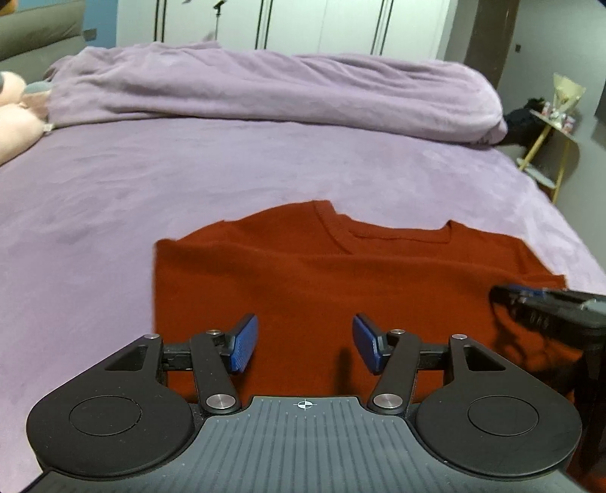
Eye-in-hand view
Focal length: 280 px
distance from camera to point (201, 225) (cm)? 28.7 centimetres
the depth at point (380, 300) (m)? 0.218 metres
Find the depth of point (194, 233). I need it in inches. 10.2 inches
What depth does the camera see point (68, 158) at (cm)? 37.5 centimetres
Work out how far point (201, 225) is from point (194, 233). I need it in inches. 1.2 inches
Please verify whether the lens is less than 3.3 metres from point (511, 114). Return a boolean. True
